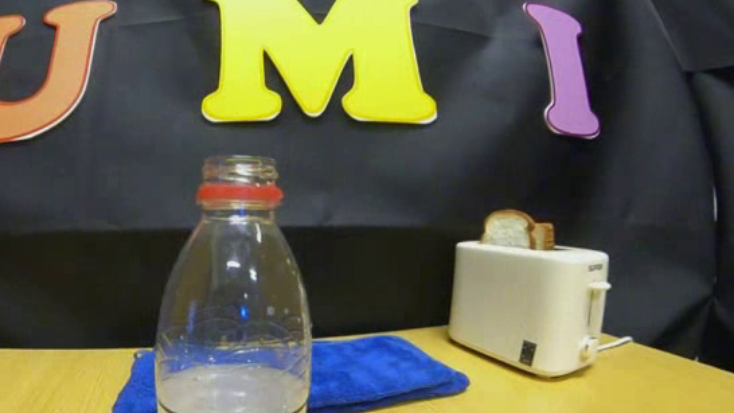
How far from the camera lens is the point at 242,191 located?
5.43 inches

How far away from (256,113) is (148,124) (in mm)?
138

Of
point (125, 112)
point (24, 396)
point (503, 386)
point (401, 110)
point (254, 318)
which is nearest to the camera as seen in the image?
point (254, 318)

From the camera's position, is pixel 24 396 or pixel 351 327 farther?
pixel 351 327

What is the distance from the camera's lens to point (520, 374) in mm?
430

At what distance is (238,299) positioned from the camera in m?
0.12

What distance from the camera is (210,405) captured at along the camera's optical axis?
112mm

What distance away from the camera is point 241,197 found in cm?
13.7

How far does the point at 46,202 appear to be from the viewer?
0.43m

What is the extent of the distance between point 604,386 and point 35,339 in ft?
2.30

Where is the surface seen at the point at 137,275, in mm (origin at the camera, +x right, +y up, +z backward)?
(-276, -89, -460)

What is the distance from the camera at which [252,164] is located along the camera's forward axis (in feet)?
0.47

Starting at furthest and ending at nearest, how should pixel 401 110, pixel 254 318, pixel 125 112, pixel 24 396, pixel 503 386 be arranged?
pixel 401 110 → pixel 125 112 → pixel 503 386 → pixel 24 396 → pixel 254 318

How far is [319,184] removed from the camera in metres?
0.54

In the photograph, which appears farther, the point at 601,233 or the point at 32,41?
the point at 601,233

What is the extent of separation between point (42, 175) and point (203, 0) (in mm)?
366

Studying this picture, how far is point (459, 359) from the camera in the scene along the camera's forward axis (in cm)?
47.6

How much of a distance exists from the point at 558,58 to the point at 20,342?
995 millimetres

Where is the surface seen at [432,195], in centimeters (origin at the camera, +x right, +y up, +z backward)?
(9.2, 1.9, -60.2)

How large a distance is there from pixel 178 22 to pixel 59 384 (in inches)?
21.81

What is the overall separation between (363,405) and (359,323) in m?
0.24

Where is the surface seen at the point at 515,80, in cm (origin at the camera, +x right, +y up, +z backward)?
(25.8, 24.3, -66.6)

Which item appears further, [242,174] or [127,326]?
[127,326]
